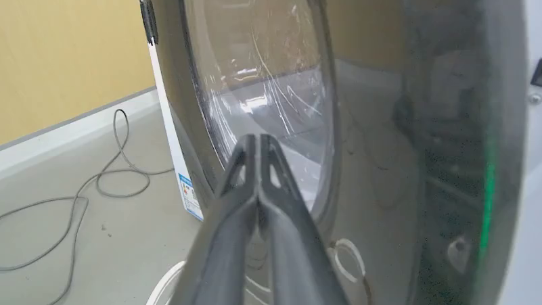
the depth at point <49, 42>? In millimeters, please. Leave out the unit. 870
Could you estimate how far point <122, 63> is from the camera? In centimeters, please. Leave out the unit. 105.7
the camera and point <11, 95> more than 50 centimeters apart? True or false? true
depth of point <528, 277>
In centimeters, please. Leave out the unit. 31.4
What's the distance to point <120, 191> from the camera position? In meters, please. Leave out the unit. 0.836
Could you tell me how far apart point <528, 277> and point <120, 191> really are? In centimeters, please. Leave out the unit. 81.4
